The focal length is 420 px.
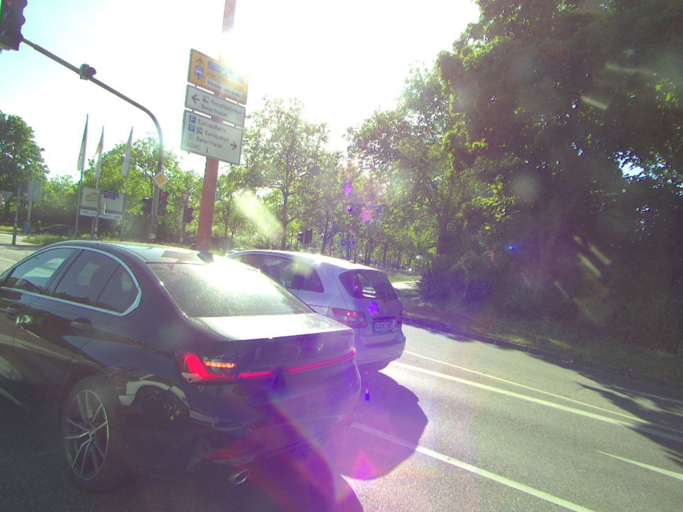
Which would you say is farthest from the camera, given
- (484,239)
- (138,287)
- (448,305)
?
(484,239)

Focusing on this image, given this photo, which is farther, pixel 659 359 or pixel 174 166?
pixel 174 166

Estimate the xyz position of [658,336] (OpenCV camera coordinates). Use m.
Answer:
(8.20, 2.00, 10.62)

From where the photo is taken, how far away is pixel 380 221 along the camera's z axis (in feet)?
101

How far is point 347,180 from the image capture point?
3458 cm

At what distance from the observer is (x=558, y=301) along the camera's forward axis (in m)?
13.3

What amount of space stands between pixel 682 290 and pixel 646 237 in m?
4.16

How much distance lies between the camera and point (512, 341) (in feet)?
35.9

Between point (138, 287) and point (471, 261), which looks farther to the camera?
point (471, 261)

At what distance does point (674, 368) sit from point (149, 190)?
43.7 metres

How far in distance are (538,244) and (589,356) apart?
6699 mm

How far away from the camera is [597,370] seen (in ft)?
30.4

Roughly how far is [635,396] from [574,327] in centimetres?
562

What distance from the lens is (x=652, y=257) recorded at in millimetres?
15404

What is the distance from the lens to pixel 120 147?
40.0m

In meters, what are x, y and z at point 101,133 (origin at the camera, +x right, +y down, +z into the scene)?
(-20.55, -10.10, 37.00)

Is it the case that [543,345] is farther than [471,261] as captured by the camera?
No

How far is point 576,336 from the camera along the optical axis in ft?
38.9

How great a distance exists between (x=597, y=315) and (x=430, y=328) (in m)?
4.80

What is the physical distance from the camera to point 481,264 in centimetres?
1554

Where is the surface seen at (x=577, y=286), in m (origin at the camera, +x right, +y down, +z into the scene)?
(7.54, 0.94, 13.21)

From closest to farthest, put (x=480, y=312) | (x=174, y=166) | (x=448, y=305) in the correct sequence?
(x=480, y=312), (x=448, y=305), (x=174, y=166)

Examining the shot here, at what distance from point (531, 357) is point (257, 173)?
1077 inches
